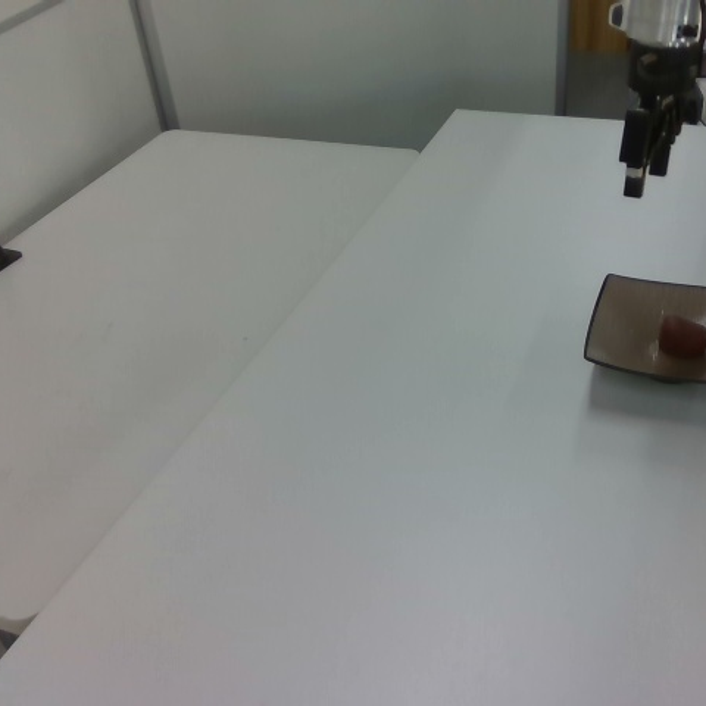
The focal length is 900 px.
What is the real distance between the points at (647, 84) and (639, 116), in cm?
4.1
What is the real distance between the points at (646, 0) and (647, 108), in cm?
11.3
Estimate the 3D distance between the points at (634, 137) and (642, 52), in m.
0.093
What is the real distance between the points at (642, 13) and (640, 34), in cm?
2.1
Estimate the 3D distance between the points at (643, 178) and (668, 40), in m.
0.151
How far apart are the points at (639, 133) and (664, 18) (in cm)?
12.0
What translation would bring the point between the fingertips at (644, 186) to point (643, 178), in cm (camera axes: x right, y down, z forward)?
-1.6, 0.2, -5.4
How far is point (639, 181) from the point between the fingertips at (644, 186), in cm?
5.9
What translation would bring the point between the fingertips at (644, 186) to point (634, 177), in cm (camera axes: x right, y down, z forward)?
-2.6, 0.0, -5.4
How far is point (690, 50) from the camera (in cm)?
99.0
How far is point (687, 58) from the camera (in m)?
0.968
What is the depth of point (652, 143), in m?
1.008
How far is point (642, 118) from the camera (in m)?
0.975
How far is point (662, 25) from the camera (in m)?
0.946
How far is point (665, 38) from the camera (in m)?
0.951
